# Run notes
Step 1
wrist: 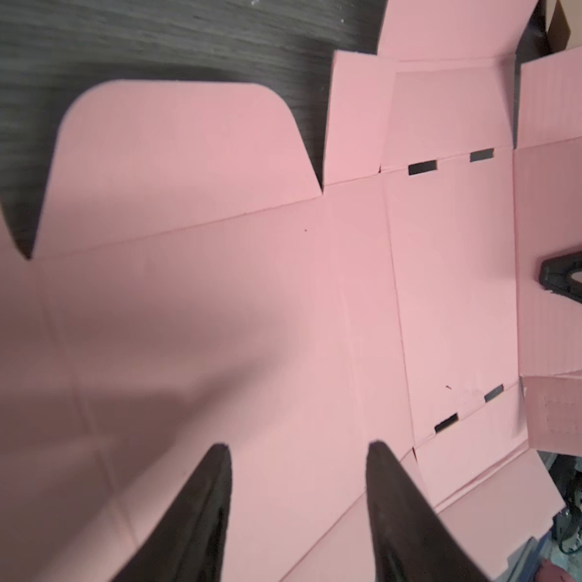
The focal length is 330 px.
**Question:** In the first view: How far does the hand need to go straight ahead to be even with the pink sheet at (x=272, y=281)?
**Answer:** 1.9 inches

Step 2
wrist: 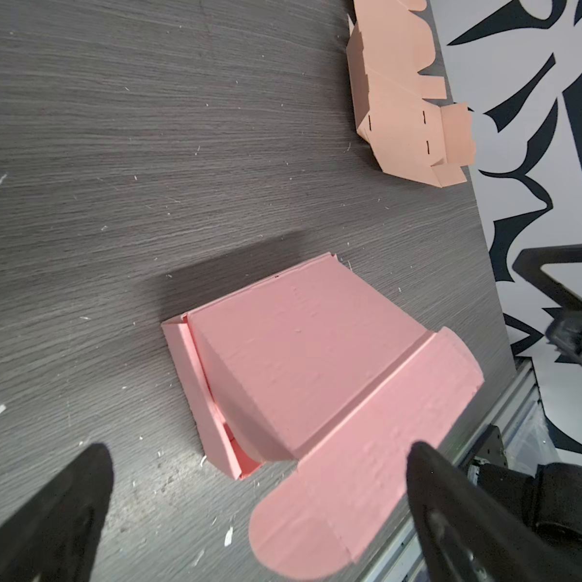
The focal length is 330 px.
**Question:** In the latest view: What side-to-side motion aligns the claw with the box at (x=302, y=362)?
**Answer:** 1.2 inches to the right

